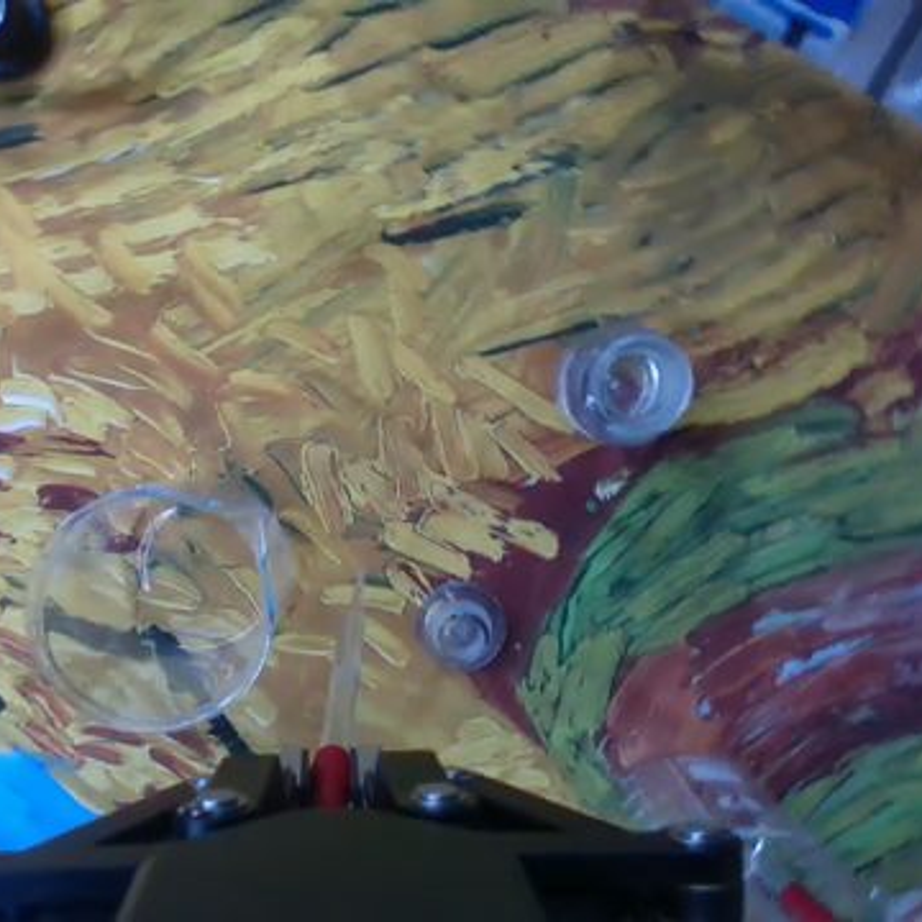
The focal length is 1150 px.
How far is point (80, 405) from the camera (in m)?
0.498
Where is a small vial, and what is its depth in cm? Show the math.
Pixel: (467, 628)
Edges: (430, 593), (494, 656)
Span in pixels = sqrt((494 - 430)^2 + (656 - 593)^2) = 90 px
True span ≈ 3.8 cm
Distance = focal length * true span / span in pixels = 1150 * 3.8 / 90 = 48.6 cm
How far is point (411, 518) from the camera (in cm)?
49.5
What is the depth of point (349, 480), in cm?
49.5
